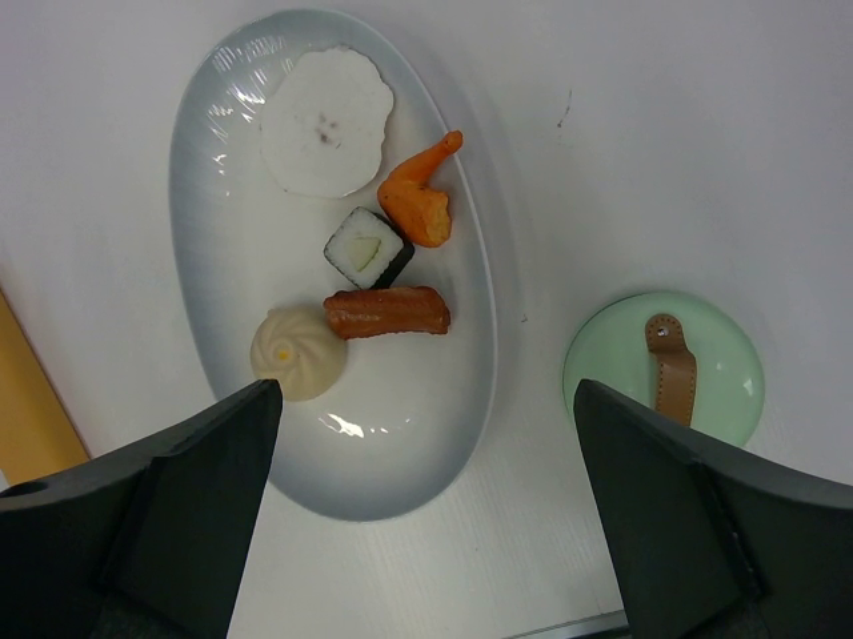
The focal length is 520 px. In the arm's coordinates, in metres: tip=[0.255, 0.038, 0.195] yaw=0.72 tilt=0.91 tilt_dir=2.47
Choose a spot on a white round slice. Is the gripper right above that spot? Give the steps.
White round slice: pixel (327, 120)
Going straight down, the gripper lands at: (489, 364)
Gap right in the image ~ -0.100 m
Gap up in the image ~ 0.151 m
Image right, in the arm's axes = (cos(yaw), sin(yaw)) = (cos(0.72), sin(0.72)) = (0.752, 0.659)
Image up, in the arm's axes = (-sin(yaw), cos(yaw)) = (-0.659, 0.752)
Move = gap right * image right + gap up * image up = -0.100 * (0.752, 0.659) + 0.151 * (-0.659, 0.752) = (-0.175, 0.048) m
New position = tip + move = (0.255, 0.038) + (-0.175, 0.048) = (0.080, 0.086) m
Length of the move = sqrt((-0.175)**2 + 0.048**2) = 0.181 m
Lined up (within 0.02 m)? 0.181 >= 0.02, so no
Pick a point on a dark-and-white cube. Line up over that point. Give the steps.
Dark-and-white cube: pixel (367, 249)
Going straight down, the gripper lands at: (489, 364)
Gap right in the image ~ -0.073 m
Gap up in the image ~ 0.069 m
Image right, in the arm's axes = (cos(yaw), sin(yaw)) = (cos(0.72), sin(0.72)) = (0.752, 0.659)
Image up, in the arm's axes = (-sin(yaw), cos(yaw)) = (-0.659, 0.752)
Move = gap right * image right + gap up * image up = -0.073 * (0.752, 0.659) + 0.069 * (-0.659, 0.752) = (-0.100, 0.004) m
New position = tip + move = (0.255, 0.038) + (-0.100, 0.004) = (0.155, 0.042) m
Length of the move = sqrt((-0.100)**2 + 0.004**2) = 0.100 m
Lined up before moving (within 0.02 m)? 0.100 >= 0.02, so no
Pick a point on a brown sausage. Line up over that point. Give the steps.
Brown sausage: pixel (387, 312)
Going straight down, the gripper lands at: (489, 364)
Gap right in the image ~ -0.059 m
Gap up in the image ~ 0.031 m
Image right, in the arm's axes = (cos(yaw), sin(yaw)) = (cos(0.72), sin(0.72)) = (0.752, 0.659)
Image up, in the arm's axes = (-sin(yaw), cos(yaw)) = (-0.659, 0.752)
Move = gap right * image right + gap up * image up = -0.059 * (0.752, 0.659) + 0.031 * (-0.659, 0.752) = (-0.065, -0.016) m
New position = tip + move = (0.255, 0.038) + (-0.065, -0.016) = (0.190, 0.022) m
Length of the move = sqrt((-0.065)**2 + (-0.016)**2) = 0.067 m
Lined up before moving (within 0.02 m)? 0.067 >= 0.02, so no
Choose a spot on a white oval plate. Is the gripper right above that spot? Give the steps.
White oval plate: pixel (200, 265)
Going straight down, the gripper lands at: (489, 364)
Gap right in the image ~ -0.190 m
Gap up in the image ~ 0.064 m
Image right, in the arm's axes = (cos(yaw), sin(yaw)) = (cos(0.72), sin(0.72)) = (0.752, 0.659)
Image up, in the arm's axes = (-sin(yaw), cos(yaw)) = (-0.659, 0.752)
Move = gap right * image right + gap up * image up = -0.190 * (0.752, 0.659) + 0.064 * (-0.659, 0.752) = (-0.185, -0.077) m
New position = tip + move = (0.255, 0.038) + (-0.185, -0.077) = (0.070, -0.039) m
Length of the move = sqrt((-0.185)**2 + (-0.077)**2) = 0.200 m
Lined up (within 0.02 m)? 0.200 >= 0.02, so no
